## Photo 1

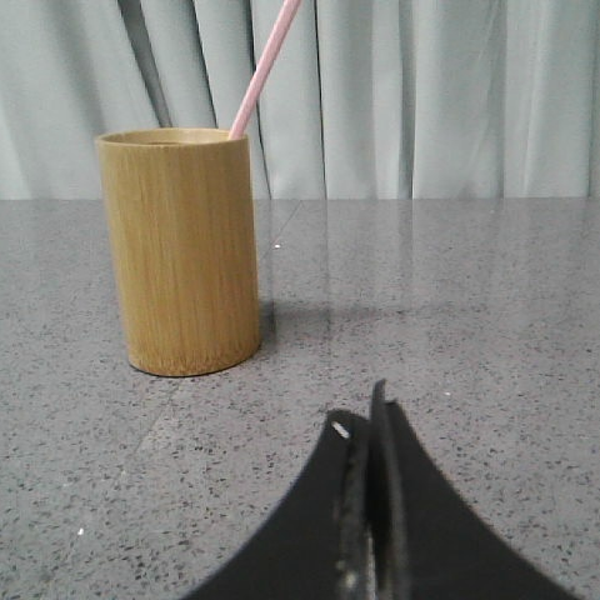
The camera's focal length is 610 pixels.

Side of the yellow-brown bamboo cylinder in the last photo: left.
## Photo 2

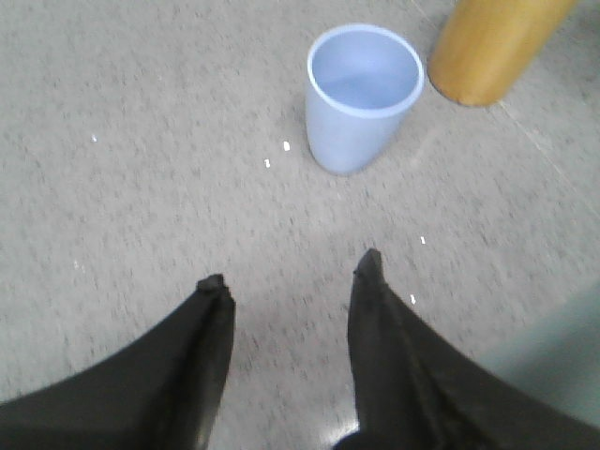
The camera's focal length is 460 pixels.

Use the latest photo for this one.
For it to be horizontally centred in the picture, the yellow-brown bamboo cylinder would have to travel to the left.
